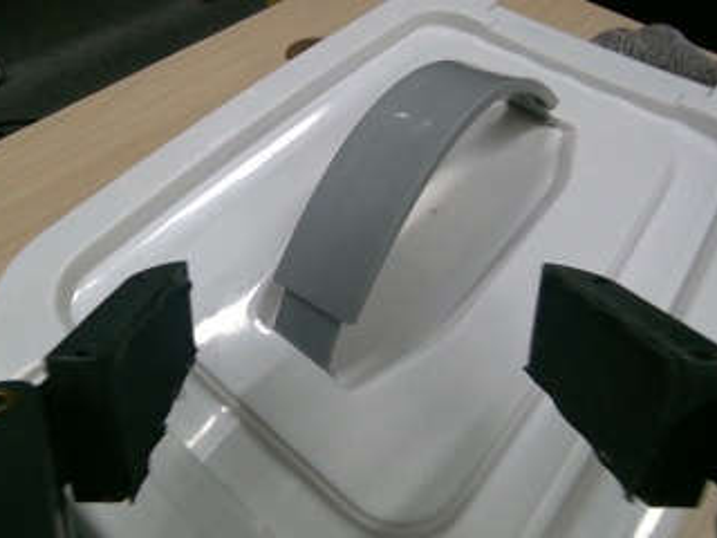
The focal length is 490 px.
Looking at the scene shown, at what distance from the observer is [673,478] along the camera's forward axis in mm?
74

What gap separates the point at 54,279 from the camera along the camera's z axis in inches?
7.88

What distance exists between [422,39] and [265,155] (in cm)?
14.8

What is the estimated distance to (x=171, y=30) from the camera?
153.9cm

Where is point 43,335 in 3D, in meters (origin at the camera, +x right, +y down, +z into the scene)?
(-0.127, 0.027, 0.186)

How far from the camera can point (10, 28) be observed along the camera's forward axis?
150.6 cm

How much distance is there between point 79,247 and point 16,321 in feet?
0.132

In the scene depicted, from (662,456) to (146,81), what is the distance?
0.424 m

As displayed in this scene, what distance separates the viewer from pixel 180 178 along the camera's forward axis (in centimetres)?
23.5

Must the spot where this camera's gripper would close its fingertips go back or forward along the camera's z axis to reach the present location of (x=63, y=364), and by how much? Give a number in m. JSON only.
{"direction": "back", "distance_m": 0.049}

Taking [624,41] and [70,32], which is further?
[70,32]

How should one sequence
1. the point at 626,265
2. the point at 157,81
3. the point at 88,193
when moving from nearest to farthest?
the point at 626,265, the point at 88,193, the point at 157,81

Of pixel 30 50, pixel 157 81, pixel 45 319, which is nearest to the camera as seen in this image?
pixel 45 319

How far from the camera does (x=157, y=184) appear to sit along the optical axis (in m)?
0.231

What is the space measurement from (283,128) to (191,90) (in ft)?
0.528

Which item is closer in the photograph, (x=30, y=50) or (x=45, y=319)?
(x=45, y=319)

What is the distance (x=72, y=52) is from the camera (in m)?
1.451

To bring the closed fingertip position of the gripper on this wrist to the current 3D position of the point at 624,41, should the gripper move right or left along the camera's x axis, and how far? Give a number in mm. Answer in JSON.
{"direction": "right", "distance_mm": 193}

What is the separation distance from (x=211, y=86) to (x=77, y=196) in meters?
0.142

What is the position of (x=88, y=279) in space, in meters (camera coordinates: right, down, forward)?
(-0.123, 0.005, 0.211)

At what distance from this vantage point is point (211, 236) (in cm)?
23.0

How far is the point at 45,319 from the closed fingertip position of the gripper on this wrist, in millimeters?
150

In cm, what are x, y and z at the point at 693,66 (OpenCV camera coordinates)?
(24.5, -14.9, 37.5)

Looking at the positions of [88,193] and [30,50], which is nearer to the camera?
[88,193]

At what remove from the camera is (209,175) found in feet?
0.809

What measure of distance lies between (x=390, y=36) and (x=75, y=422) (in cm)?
31.1

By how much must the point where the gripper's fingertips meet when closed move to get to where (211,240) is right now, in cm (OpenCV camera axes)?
(-7.1, -2.1, 11.4)
